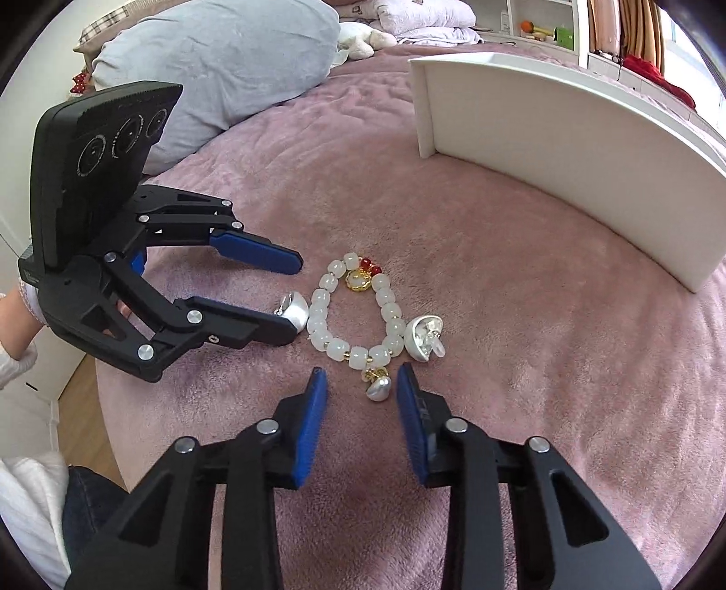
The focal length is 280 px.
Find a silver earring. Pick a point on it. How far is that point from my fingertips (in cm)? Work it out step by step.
Where the fingertips would meet: pixel (365, 379), depth ≈ 12.9 cm
Silver earring: pixel (422, 332), depth ≈ 12.9 cm
Ahead = object depth - fingertip depth = 12.9 - 12.9 = 0.0 cm
Right of the fingertips ≈ 2.7 cm
Down from the fingertips ≈ -2.2 cm
Total distance = √(ahead² + right² + down²) = √(0.0² + 2.7² + (-2.2)²) = 3.5 cm
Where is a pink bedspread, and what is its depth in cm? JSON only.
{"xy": [573, 341], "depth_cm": 11.0}
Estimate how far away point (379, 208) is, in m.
0.192
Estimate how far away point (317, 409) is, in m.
0.093
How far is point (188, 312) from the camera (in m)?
0.103
